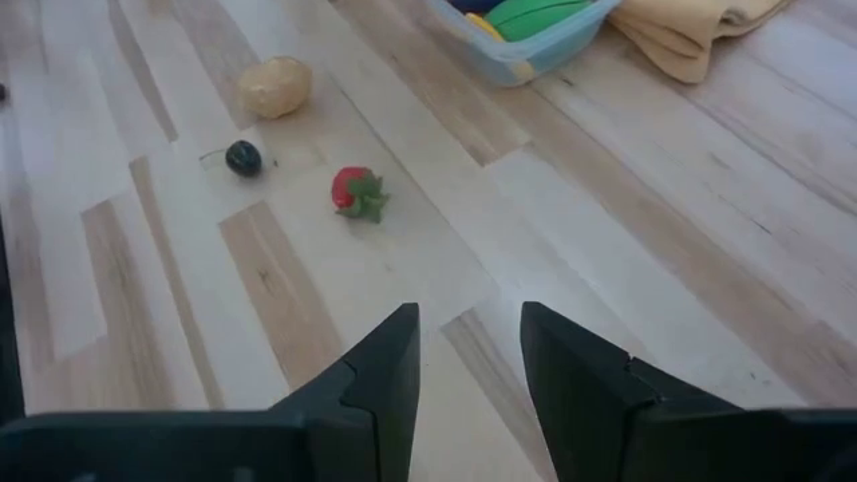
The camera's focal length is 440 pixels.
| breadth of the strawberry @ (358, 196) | 4 centimeters |
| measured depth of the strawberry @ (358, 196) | 28 centimeters |
